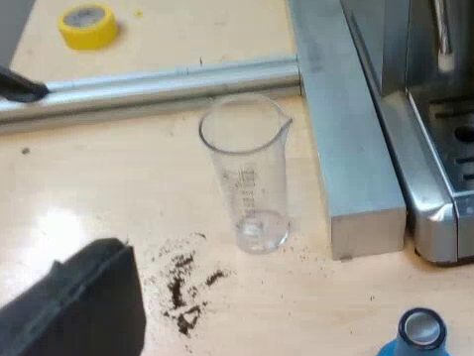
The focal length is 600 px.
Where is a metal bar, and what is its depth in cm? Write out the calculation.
Pixel: (80, 101)
Endpoints: (145, 74), (151, 112)
Apparent span = sqrt((151 - 145)^2 + (112 - 74)^2) = 38 px
Real span ≈ 3.5 cm
Distance from the camera = focal length * real span / apparent span = 600 * 3.5 / 38 = 55.3 cm
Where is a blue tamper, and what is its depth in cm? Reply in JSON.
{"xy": [419, 342], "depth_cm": 31.4}
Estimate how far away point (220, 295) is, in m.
0.419
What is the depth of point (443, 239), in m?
0.401
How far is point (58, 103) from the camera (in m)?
0.538
